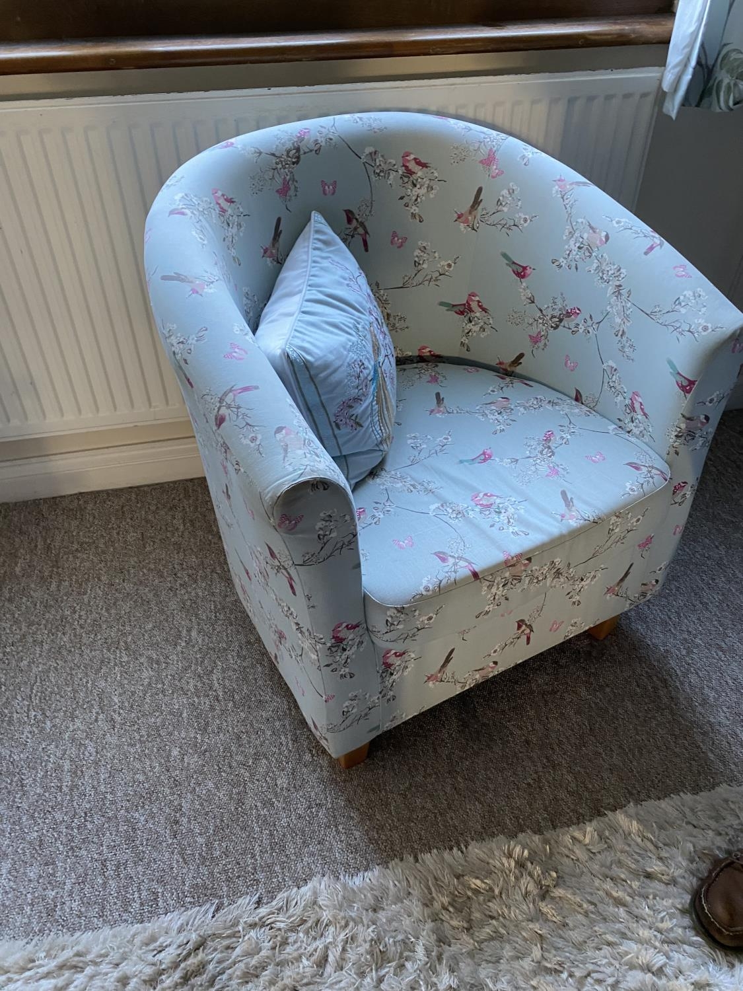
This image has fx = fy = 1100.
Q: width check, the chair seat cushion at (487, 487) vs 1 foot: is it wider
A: yes
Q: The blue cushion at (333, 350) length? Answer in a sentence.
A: I make the blue cushion at (333, 350) about 1.3 feet.
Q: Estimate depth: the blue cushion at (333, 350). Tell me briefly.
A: Depth: 5.2 feet.
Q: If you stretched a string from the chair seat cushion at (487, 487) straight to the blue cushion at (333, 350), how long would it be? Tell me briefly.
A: Roughly 1.1 feet.
